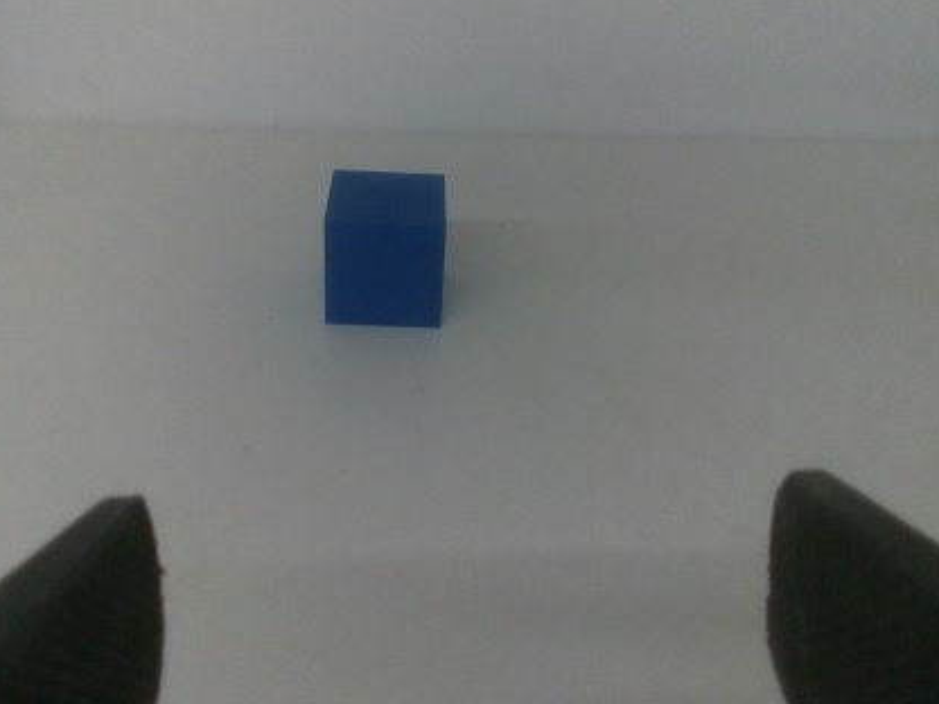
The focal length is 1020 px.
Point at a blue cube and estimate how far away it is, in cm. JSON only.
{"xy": [384, 222], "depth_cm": 40.9}
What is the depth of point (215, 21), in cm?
58.0
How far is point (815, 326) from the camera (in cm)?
45.9
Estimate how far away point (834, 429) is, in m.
0.395
